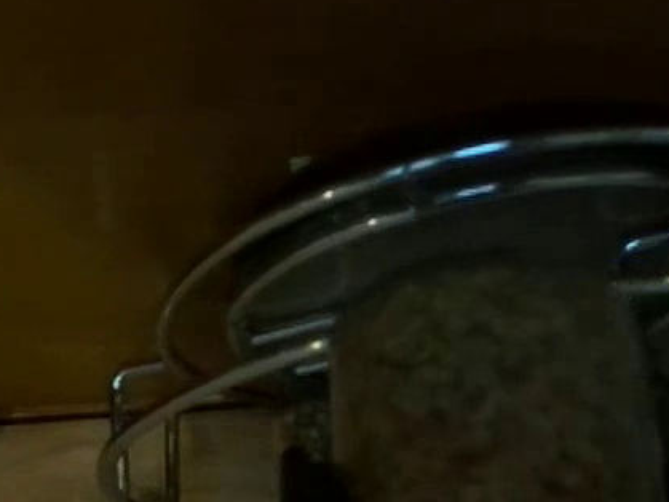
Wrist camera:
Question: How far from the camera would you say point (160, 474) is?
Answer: Maybe 32.9 cm.

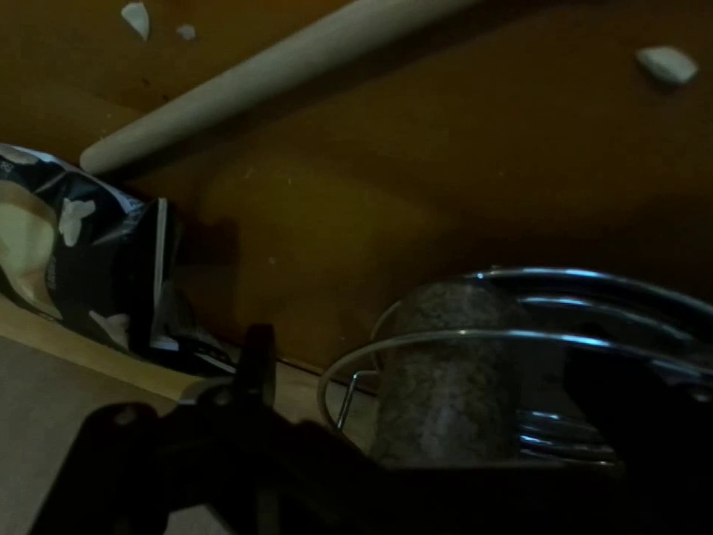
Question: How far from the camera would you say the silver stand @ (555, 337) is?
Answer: Maybe 15.7 cm.

